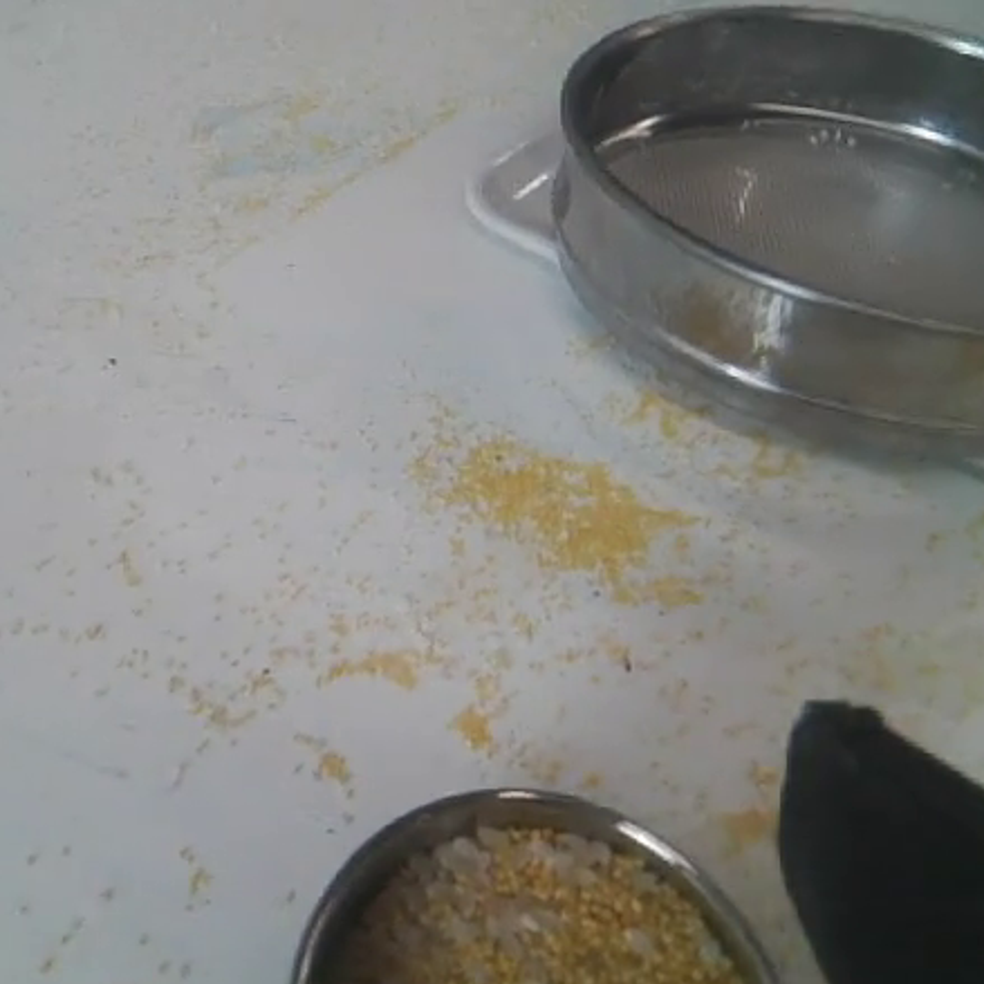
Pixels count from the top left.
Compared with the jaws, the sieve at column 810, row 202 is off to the right.
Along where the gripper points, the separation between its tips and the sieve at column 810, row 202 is 32 cm.
